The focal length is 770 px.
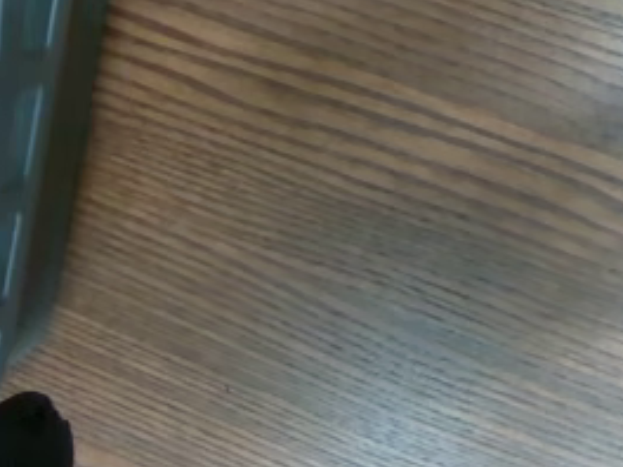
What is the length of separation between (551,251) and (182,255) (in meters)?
0.123

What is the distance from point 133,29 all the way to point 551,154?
139 mm

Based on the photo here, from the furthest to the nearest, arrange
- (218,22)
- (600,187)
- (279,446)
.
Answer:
(279,446) → (218,22) → (600,187)

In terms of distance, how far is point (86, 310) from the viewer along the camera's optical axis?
0.291 meters

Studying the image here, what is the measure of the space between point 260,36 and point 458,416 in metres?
0.139

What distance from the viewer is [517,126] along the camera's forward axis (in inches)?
8.86

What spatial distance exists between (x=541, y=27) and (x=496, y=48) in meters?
0.015

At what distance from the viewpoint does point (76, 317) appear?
0.961 ft

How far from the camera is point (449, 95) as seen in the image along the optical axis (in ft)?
0.753

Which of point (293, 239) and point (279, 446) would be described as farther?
point (279, 446)

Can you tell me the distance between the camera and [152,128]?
0.264 m

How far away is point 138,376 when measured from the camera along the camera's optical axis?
0.957 feet

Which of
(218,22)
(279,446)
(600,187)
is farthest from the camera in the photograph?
(279,446)

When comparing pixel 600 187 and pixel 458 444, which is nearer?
pixel 600 187

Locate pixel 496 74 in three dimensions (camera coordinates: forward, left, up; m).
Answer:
(0.223, -0.056, 0.048)

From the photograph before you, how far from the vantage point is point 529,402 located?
0.247 meters

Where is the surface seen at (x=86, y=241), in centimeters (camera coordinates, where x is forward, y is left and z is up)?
(28.3, 7.4, -0.2)

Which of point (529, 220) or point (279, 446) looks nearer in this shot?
point (529, 220)

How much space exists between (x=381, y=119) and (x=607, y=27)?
0.075 meters

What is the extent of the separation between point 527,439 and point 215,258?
120 mm

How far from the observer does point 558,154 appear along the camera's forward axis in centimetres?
22.3

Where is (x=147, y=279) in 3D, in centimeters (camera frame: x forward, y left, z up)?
(28.0, 5.4, -1.5)

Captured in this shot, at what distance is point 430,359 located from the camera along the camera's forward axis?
0.835 ft
